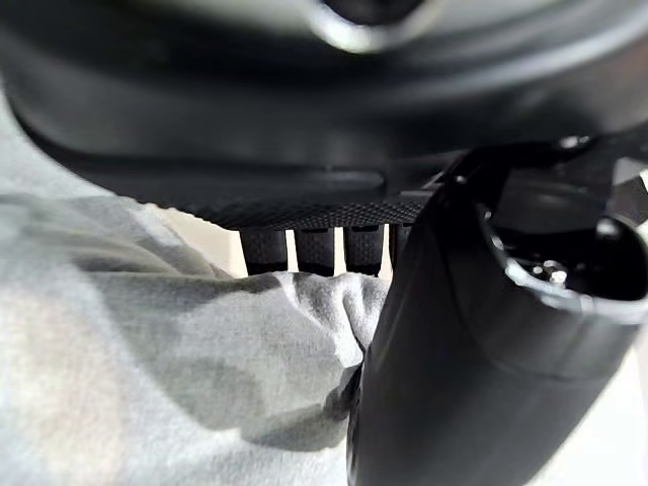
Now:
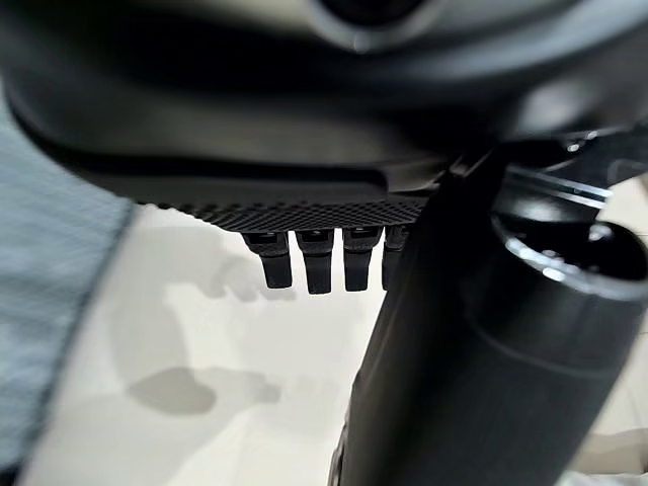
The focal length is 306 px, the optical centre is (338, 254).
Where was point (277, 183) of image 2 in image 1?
on the gripper
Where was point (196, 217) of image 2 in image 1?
on the gripper
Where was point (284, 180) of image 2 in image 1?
on the gripper
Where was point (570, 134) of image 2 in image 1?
on the gripper
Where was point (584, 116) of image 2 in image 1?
on the gripper
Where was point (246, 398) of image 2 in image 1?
hidden
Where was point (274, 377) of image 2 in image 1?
hidden
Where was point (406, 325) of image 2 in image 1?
on the gripper
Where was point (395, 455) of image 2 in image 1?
on the gripper
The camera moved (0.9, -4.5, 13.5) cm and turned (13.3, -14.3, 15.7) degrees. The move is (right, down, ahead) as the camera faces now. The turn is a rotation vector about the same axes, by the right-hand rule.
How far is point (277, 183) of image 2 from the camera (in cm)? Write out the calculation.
In image 1: it moves with the camera, so can't triangulate
Depth by eye: about 6.5 cm
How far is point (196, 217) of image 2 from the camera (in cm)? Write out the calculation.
In image 1: it moves with the camera, so can't triangulate
Depth by eye: about 8.6 cm
